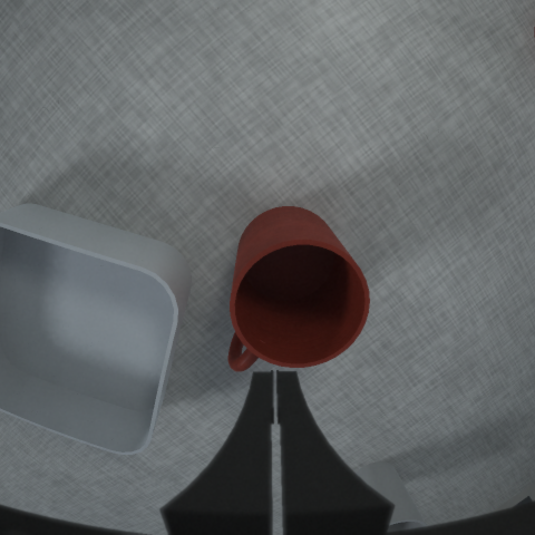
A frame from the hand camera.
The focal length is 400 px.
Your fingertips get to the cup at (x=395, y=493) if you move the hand 125 mm right, 267 mm down and 164 mm forward.
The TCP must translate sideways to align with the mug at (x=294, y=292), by 18 mm right.
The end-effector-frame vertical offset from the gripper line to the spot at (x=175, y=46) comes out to 142 mm up.
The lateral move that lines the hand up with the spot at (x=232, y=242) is 32 mm left.
